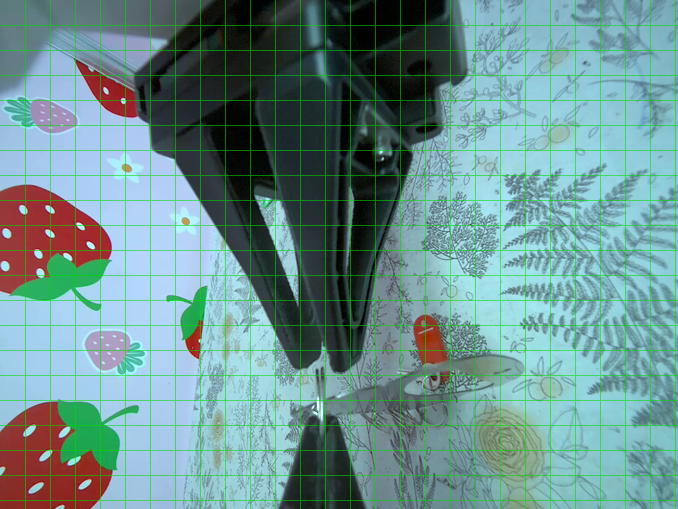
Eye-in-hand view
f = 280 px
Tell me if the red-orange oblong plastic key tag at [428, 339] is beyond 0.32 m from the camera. no
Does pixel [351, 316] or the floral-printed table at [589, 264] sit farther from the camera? floral-printed table at [589, 264]
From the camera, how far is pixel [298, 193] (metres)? 0.07
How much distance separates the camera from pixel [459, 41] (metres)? 0.09
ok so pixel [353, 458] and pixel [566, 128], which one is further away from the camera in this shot pixel [353, 458]
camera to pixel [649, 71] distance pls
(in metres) 0.18
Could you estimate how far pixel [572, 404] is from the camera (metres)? 0.17
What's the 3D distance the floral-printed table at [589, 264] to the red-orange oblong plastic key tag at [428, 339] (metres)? 0.11
